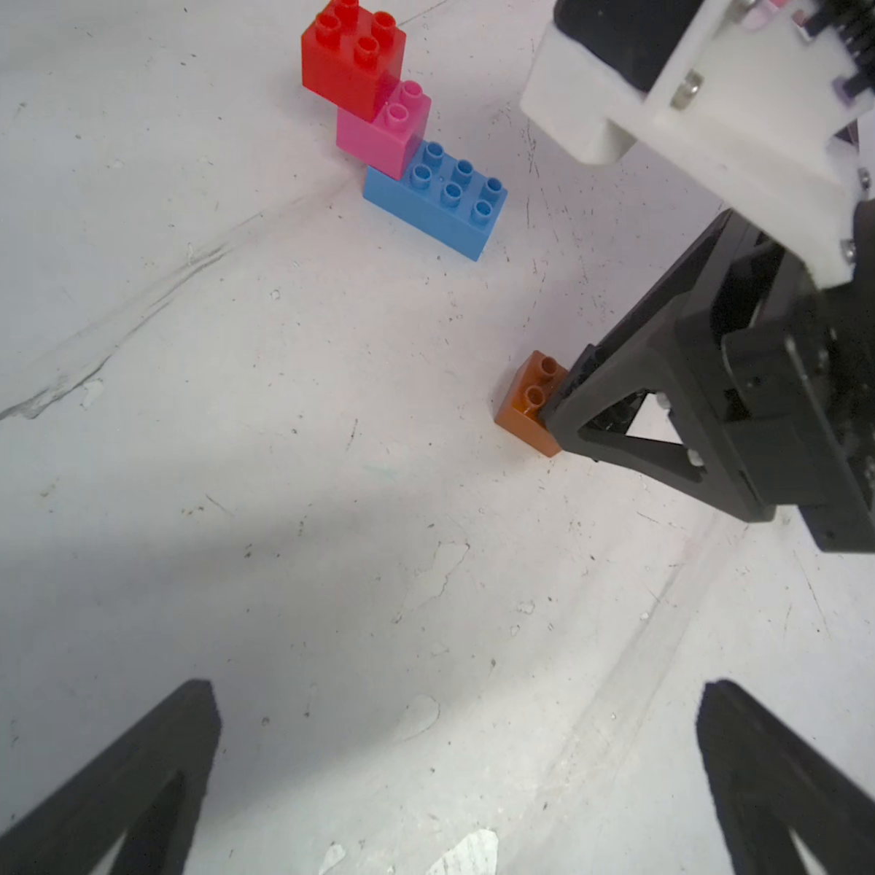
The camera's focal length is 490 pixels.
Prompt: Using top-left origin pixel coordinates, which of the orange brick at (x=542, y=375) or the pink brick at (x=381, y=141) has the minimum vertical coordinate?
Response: the pink brick

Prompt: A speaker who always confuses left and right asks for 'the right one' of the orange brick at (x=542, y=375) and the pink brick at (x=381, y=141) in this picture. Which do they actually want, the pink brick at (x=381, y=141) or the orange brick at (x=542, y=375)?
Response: the pink brick

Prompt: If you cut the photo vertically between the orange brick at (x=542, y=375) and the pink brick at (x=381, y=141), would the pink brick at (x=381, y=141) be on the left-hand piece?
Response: yes

